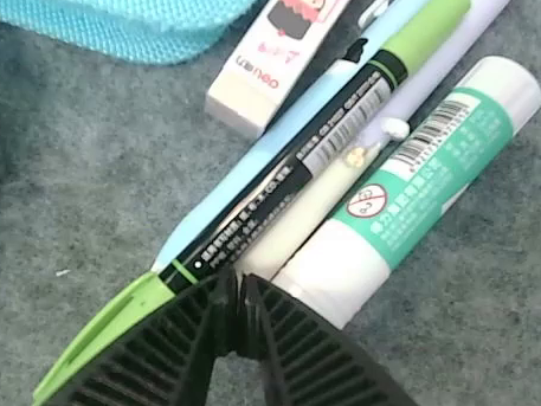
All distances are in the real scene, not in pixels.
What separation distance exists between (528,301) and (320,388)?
0.260 feet

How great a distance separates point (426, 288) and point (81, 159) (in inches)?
3.67

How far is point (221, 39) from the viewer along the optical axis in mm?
138

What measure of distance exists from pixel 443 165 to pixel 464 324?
0.04 meters

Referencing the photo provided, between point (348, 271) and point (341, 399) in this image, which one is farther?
point (348, 271)

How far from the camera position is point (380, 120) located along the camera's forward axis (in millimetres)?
129

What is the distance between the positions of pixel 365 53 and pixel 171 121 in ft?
0.17

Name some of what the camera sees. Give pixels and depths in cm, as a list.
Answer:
- pens (332, 136): 12.3 cm

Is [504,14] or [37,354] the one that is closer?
[37,354]

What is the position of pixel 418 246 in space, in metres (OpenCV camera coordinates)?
(0.039, 0.011, 0.139)

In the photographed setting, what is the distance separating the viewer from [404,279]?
0.454 ft

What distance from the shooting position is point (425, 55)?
0.422ft

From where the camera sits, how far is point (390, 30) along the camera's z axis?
133 millimetres

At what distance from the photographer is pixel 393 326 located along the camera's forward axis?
0.14 meters

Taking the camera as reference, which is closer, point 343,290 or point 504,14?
point 343,290

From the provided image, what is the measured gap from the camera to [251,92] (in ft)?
0.40

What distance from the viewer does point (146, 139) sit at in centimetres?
13.4

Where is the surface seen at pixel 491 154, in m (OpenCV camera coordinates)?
(0.055, -0.012, 0.131)
